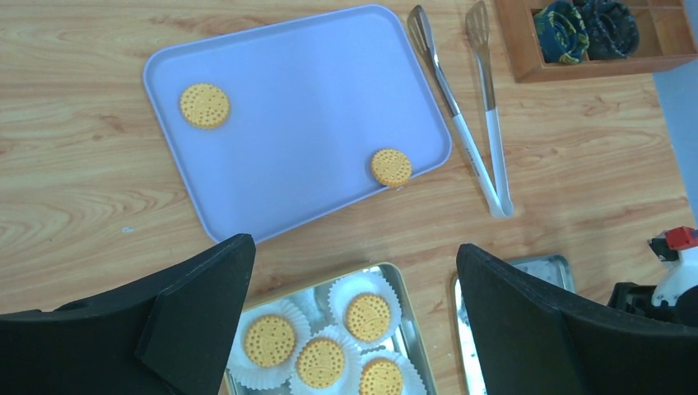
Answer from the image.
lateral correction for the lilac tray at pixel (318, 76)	48 millimeters to the left
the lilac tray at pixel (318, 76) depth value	417 millimeters
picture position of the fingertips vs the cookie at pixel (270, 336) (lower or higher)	Higher
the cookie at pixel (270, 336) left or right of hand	Left
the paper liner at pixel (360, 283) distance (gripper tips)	242 millimeters
